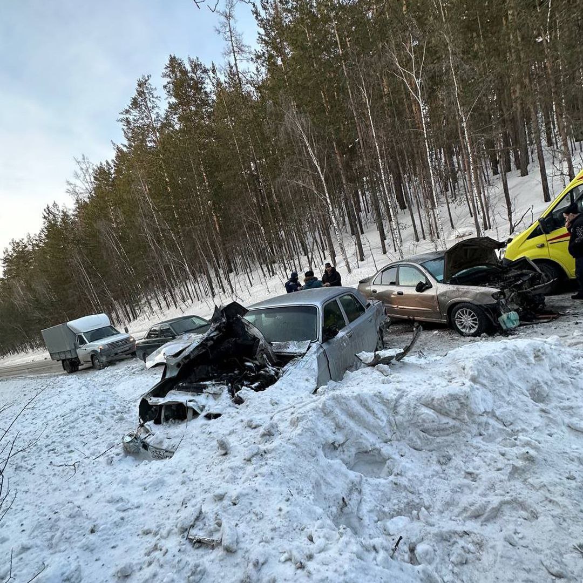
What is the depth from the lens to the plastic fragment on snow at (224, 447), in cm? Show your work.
Edges: (224, 437), (224, 455)
Real span across the view: about 16.7 cm
Apparent span = 455 - 437 = 18 px
Focal length: about 330 px
Depth = focal length * real span / apparent span = 330 * 16.7 / 18 = 306.2 cm
